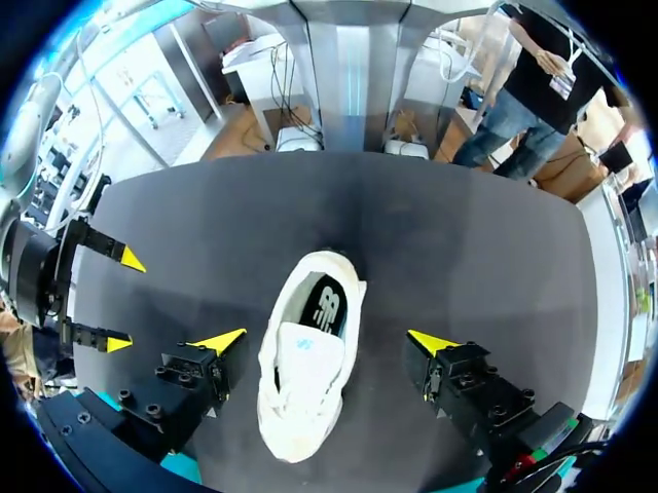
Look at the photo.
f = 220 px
The depth at point (205,126) is 150 centimetres.
The z-distance from the camera to point (403,76) is 47 centimetres.
In this image, the depth of point (192,116) is roughly 147 centimetres.
Of point (288,393) and point (394,365), the camera is closer to point (288,393).
